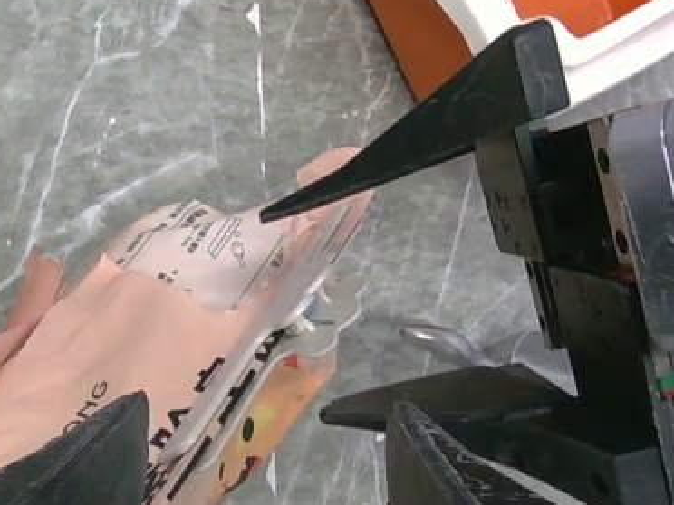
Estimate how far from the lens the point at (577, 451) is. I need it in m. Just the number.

0.183

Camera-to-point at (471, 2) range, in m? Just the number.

0.450

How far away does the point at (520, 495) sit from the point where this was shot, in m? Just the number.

0.091

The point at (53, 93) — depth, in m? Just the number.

0.393

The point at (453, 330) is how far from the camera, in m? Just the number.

0.537

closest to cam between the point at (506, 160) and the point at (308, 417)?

point at (506, 160)

